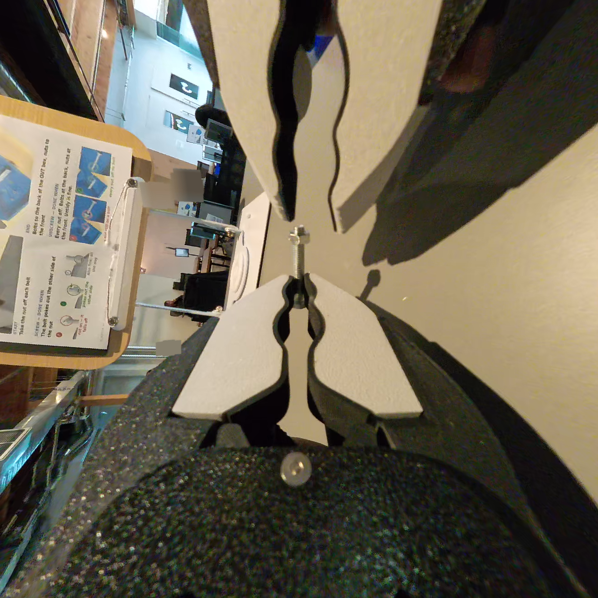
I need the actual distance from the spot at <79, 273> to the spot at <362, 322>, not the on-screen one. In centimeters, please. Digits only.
41.0
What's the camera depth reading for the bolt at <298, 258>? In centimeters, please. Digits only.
12.4
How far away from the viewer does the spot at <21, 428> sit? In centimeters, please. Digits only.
332.4
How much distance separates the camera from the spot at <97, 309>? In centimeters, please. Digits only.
35.1
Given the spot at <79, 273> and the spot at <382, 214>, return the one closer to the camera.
spot at <382, 214>
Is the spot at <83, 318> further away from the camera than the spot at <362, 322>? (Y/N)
Y
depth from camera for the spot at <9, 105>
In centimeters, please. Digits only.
31.5
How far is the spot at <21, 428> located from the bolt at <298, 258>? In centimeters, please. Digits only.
517.3
